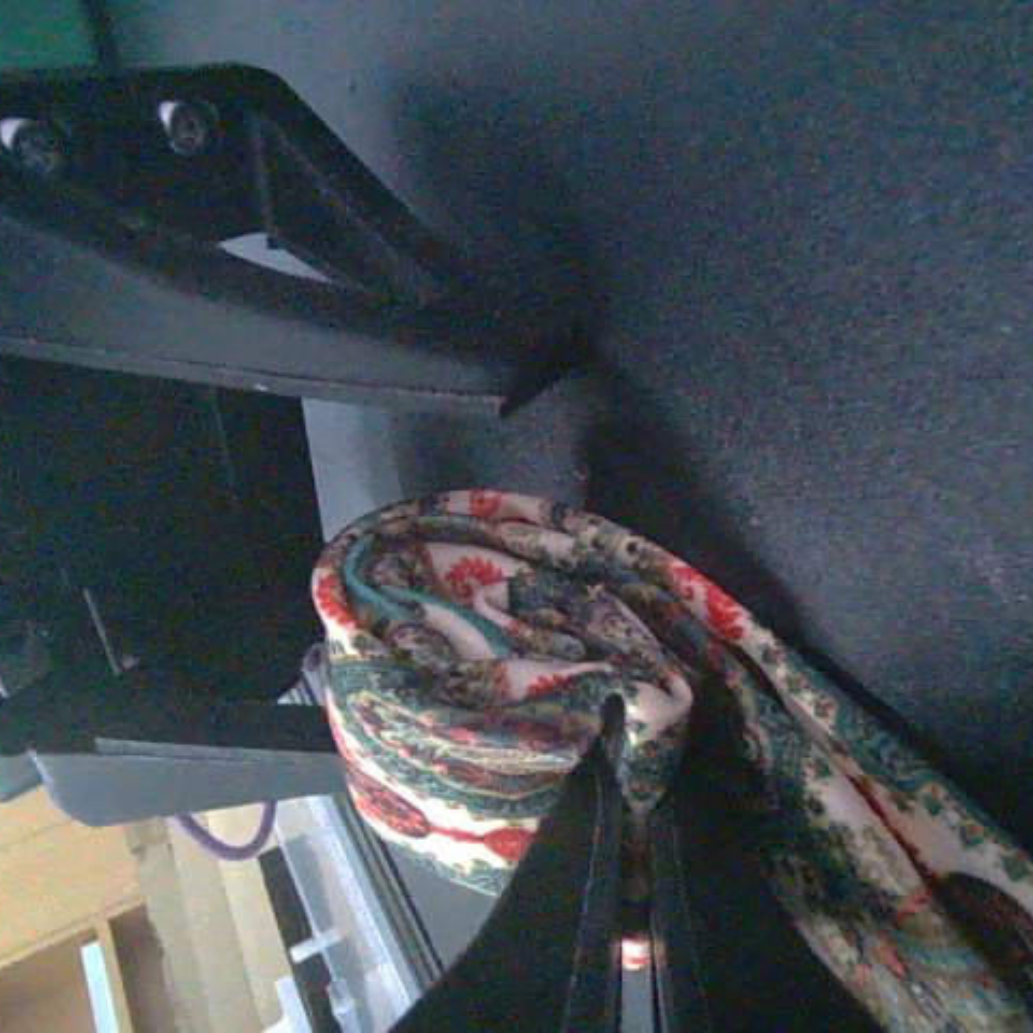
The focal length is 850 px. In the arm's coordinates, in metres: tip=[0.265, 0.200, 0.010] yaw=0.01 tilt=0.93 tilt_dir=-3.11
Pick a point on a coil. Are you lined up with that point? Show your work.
Coil: pixel (493, 668)
Spot straight below the gripper: (703, 775)
Offset right in the picture ≈ -0.008 m
Offset up in the picture ≈ 0.021 m
Picture right, in the arm's axes = (cos(yaw), sin(yaw)) = (cos(0.01), sin(0.01)) = (1.000, 0.010)
Picture up, in the arm's axes = (-sin(yaw), cos(yaw)) = (-0.010, 1.000)
Move = offset right × picture right + offset up × picture up = -0.008 × (1.000, 0.010) + 0.021 × (-0.010, 1.000) = (-0.008, 0.021) m
Target = tip + move = (0.265, 0.200) + (-0.008, 0.021) = (0.257, 0.221) m
Distance to move = √((-0.008)² + 0.021²) = 0.022 m
Lined up (within 0.02 m)? 0.022 ≥ 0.02, so no
